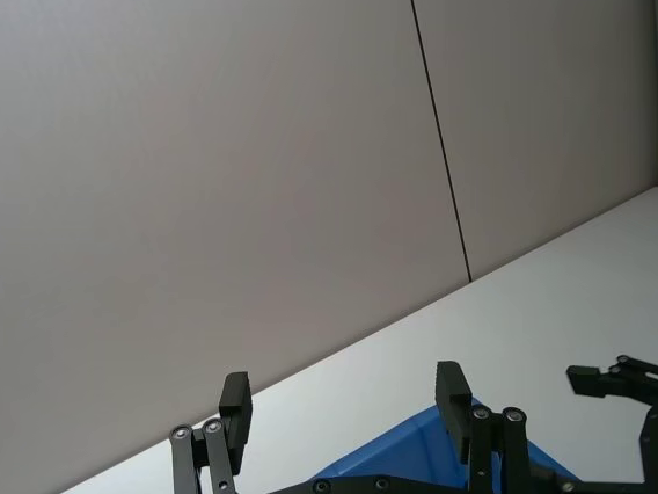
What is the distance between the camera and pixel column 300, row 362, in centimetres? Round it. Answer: 61
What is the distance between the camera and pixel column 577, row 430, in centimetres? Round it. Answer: 41
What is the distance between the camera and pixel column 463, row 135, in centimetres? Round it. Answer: 64
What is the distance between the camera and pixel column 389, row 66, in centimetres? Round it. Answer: 57
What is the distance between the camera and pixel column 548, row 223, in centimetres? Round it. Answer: 74
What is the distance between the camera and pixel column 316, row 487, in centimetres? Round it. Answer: 12
